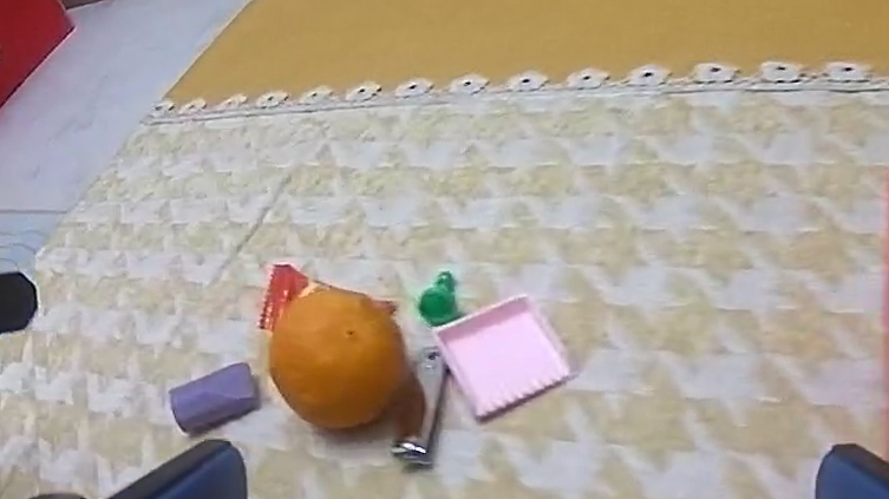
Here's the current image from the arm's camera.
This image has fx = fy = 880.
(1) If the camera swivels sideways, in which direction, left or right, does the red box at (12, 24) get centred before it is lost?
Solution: left
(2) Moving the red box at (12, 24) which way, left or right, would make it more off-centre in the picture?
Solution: left
